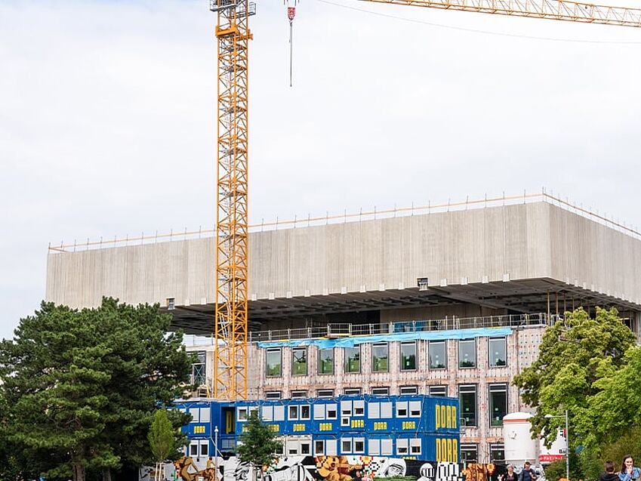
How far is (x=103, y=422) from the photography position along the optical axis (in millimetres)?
65941

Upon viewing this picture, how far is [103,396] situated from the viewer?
6513cm

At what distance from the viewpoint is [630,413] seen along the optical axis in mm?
60151

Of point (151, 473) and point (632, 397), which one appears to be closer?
point (632, 397)

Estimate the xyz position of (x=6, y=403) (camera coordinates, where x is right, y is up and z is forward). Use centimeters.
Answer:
(-1729, -898, 6688)

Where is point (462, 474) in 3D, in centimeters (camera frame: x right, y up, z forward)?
(844, -1392, 7225)

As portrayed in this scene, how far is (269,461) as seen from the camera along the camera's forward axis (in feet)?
232

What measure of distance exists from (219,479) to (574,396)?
79.2 ft

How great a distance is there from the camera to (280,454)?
2968 inches

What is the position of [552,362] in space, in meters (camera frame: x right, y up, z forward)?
(13.10, -6.92, 68.68)

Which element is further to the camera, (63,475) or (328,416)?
(328,416)

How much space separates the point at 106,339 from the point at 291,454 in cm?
1530

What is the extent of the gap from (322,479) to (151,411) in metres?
10.7

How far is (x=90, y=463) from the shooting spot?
64941 millimetres

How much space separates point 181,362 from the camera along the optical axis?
72.4 meters

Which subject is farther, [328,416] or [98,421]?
[328,416]

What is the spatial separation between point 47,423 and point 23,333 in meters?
6.30

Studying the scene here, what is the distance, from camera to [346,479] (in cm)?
6981

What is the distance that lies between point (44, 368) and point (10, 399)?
2516 mm

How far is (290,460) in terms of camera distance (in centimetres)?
7213

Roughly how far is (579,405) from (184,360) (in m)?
23.2
